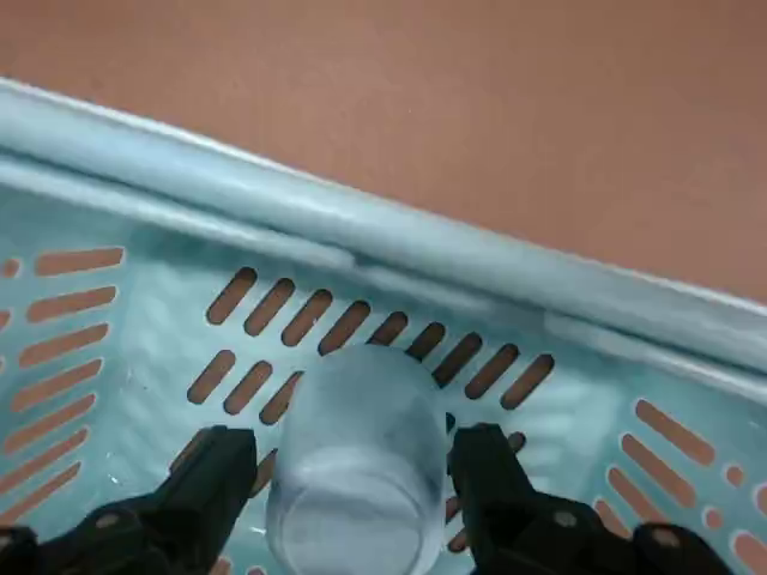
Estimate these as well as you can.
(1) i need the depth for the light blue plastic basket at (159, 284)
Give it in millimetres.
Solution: 216
